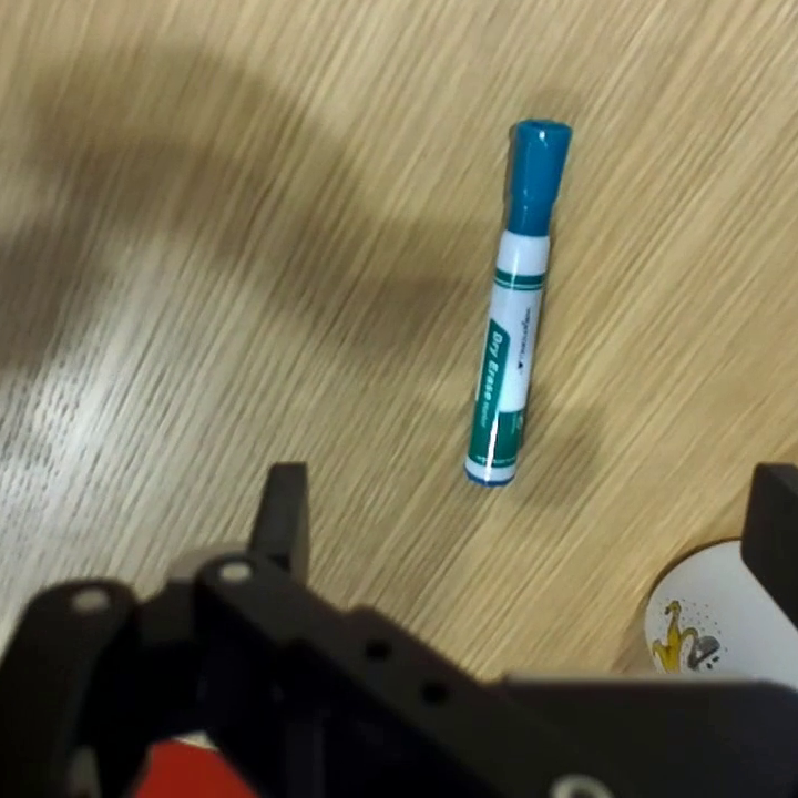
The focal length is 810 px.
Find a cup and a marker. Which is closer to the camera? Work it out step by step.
Cup: pixel (725, 616), depth ≈ 30.7 cm
Marker: pixel (511, 320), depth ≈ 27.2 cm
Comparison: 27.2 < 30.7
Closer to the camera: marker
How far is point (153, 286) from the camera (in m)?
0.274
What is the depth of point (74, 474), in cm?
30.4
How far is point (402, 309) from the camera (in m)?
0.285
